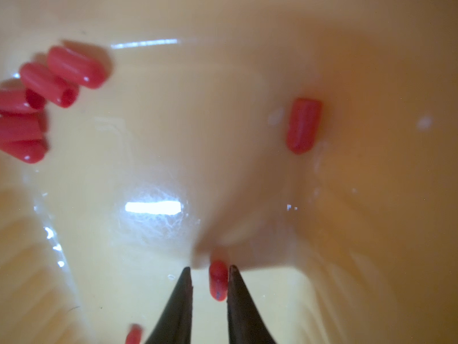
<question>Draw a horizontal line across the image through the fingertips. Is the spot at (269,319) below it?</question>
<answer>Yes.</answer>
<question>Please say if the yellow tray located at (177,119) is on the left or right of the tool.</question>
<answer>Should be left.</answer>
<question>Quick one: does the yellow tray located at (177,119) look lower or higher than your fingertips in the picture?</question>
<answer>The yellow tray located at (177,119) is higher in the picture.</answer>
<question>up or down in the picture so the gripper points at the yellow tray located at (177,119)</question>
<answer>Up, as the camera sees it.</answer>
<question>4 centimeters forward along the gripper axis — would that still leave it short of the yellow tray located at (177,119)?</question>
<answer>no</answer>
